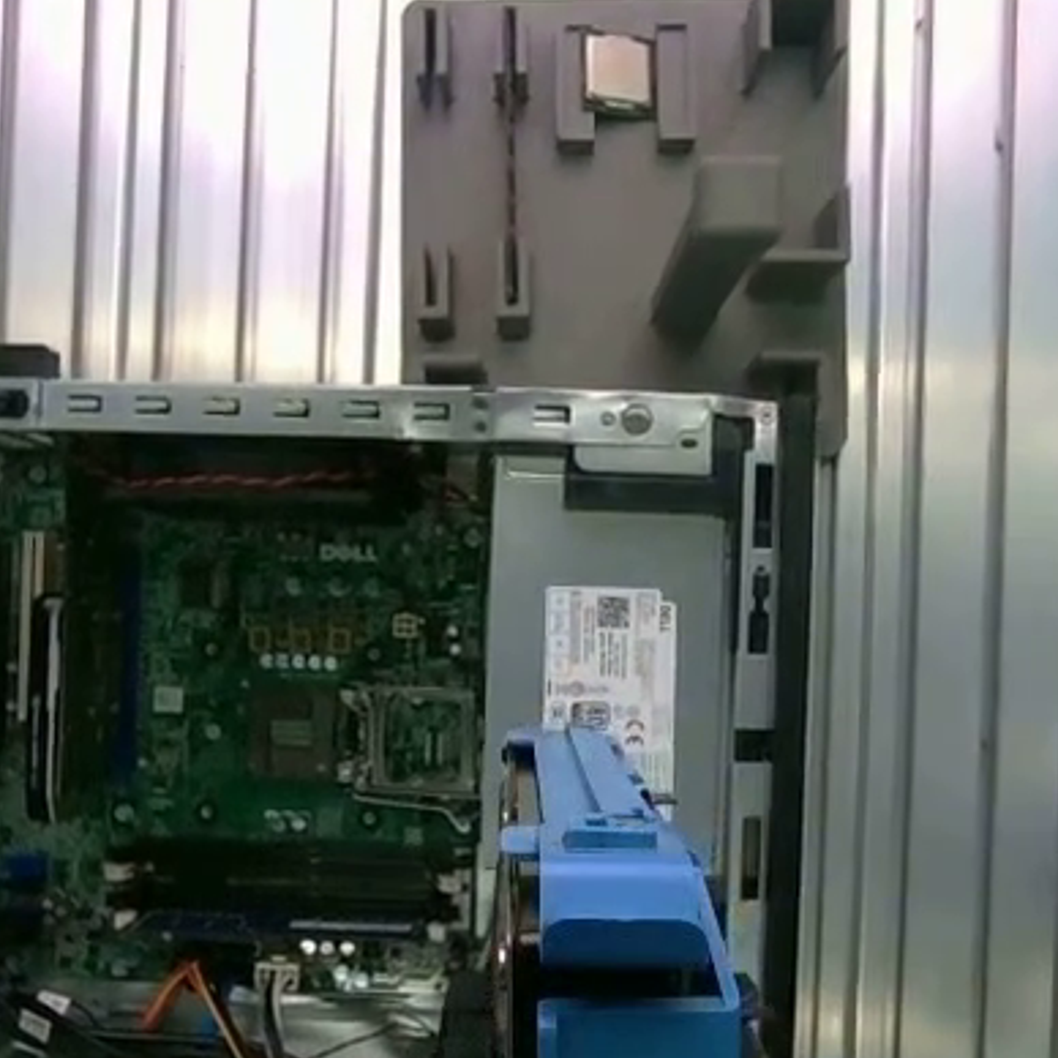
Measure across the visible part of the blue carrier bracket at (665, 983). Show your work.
Real size ~ 2.1 cm
Endpoints: (543, 995), (731, 977)
Size in the image = sqrt((731 - 543)**2 + (995 - 977)**2) = 189 px
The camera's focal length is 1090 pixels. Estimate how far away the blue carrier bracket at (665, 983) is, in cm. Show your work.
Depth = focal length * real size / size in the image = 1090 * 2.1 / 189 = 12.1 cm
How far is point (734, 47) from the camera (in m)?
0.50
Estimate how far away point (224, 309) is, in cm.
51.5
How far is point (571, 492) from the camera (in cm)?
35.3
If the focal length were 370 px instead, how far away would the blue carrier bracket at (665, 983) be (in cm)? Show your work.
Depth = focal length * real size / size in the image = 370 * 2.1 / 189 = 4.1 cm
